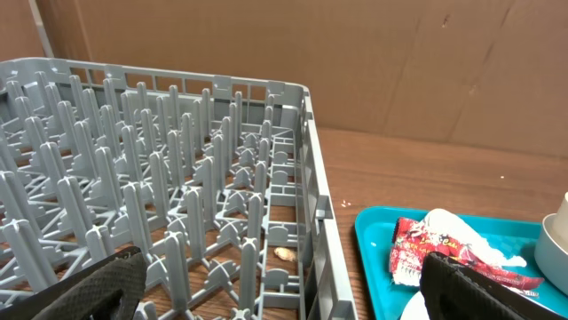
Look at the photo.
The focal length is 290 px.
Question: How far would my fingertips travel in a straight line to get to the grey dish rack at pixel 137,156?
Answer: approximately 313 mm

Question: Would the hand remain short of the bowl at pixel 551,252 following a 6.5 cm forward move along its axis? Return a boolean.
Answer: true

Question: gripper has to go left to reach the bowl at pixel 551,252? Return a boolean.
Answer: false

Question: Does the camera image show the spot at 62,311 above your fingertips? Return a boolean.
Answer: false

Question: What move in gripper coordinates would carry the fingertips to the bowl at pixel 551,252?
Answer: right: 282 mm, down: 147 mm and forward: 159 mm

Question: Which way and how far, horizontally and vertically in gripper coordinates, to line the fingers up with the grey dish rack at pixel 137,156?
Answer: left: 180 mm and down: 77 mm

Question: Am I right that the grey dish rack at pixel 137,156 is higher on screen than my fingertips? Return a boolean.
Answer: true

